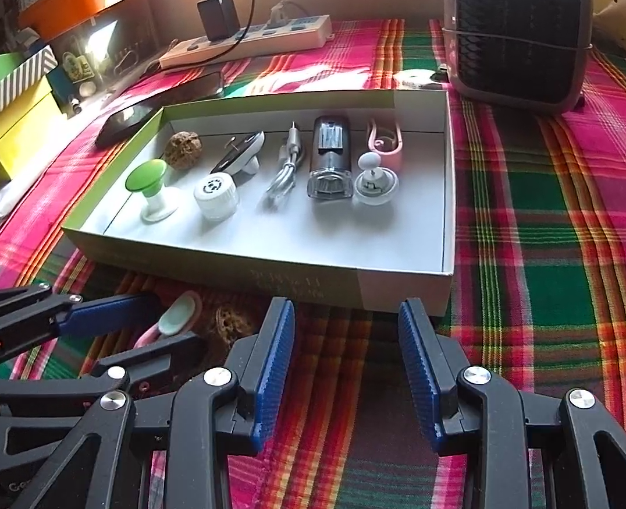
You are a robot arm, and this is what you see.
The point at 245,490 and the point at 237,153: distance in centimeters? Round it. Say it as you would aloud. twenty centimetres
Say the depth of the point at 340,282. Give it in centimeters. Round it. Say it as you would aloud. fifteen centimetres
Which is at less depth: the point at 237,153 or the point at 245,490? the point at 245,490
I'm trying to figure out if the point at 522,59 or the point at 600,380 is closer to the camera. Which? the point at 600,380
